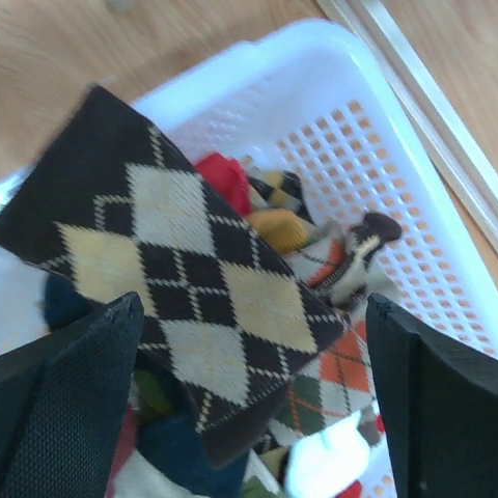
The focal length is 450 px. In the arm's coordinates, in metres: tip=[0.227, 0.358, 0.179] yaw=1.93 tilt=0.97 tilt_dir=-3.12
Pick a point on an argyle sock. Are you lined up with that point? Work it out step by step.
Argyle sock: at (181, 270)
Spot straight below the gripper: (206, 293)
Gap right in the image ~ -0.011 m
Gap up in the image ~ 0.011 m
Image right, in the arm's axes = (cos(yaw), sin(yaw)) = (cos(1.93), sin(1.93)) = (-0.352, 0.936)
Image up, in the arm's axes = (-sin(yaw), cos(yaw)) = (-0.936, -0.352)
Move = gap right * image right + gap up * image up = -0.011 * (-0.352, 0.936) + 0.011 * (-0.936, -0.352) = (-0.006, -0.014) m
Target = tip + move = (0.227, 0.358) + (-0.006, -0.014) = (0.221, 0.344) m
Distance to move = sqrt((-0.006)**2 + (-0.014)**2) = 0.015 m
Lined up (within 0.02 m)? 0.015 < 0.02, so yes
